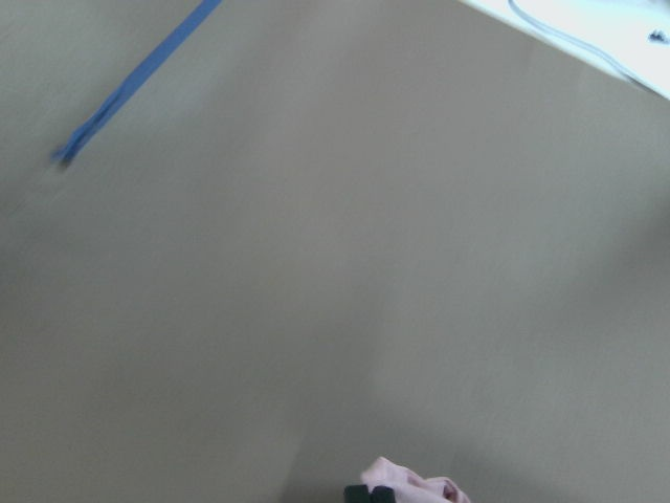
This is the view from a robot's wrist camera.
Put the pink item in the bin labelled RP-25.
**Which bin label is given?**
RP-25

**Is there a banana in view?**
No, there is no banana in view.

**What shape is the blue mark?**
A long, thin strip

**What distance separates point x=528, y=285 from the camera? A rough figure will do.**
261 millimeters

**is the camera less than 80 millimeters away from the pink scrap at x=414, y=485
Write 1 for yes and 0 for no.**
0

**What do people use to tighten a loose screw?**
A screwdriver

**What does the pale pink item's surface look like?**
Wrinkled and creased

